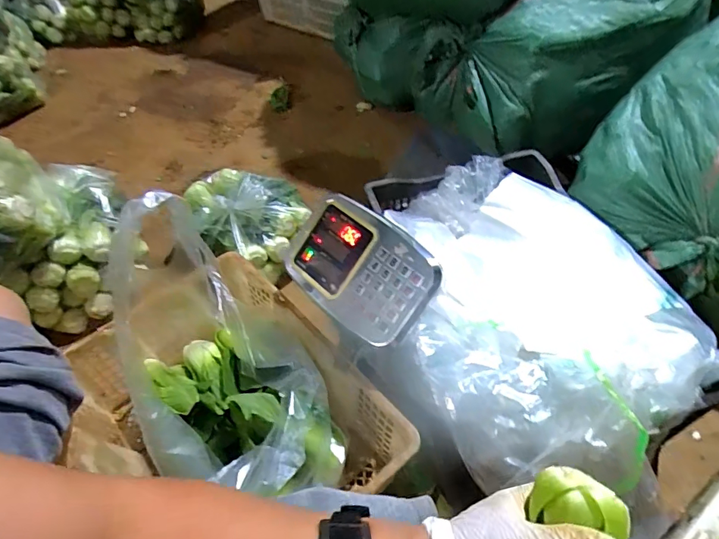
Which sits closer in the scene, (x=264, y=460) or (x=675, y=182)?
(x=264, y=460)

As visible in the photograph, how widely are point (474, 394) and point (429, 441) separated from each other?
0.877ft

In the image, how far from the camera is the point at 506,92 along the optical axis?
1000 millimetres

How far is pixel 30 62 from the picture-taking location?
1.714 meters

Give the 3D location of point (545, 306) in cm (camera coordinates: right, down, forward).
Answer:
(32.2, 6.4, 79.5)

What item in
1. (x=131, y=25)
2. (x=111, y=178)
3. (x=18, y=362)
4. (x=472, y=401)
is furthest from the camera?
(x=131, y=25)

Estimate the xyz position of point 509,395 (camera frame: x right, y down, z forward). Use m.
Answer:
(0.198, 0.166, 0.604)

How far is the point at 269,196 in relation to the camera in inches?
41.62

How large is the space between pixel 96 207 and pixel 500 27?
0.967 meters

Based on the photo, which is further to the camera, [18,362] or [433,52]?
[433,52]

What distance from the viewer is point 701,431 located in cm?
82.4

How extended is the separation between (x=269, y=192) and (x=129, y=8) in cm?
129.9

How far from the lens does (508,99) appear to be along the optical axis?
100.8 centimetres

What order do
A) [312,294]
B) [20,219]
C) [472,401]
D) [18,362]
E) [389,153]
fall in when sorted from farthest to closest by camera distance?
[389,153] > [20,219] > [312,294] > [472,401] > [18,362]

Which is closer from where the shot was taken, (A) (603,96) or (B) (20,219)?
(B) (20,219)

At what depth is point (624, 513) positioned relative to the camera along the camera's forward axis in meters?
0.295

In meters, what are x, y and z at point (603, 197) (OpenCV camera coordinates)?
(0.474, -0.139, 0.890)

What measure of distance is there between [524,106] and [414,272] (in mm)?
599

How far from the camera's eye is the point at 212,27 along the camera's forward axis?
5.700ft

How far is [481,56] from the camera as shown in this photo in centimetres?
104.0

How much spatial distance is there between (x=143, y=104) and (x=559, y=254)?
1.432 metres

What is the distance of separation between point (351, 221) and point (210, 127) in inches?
39.74

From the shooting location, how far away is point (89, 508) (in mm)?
271
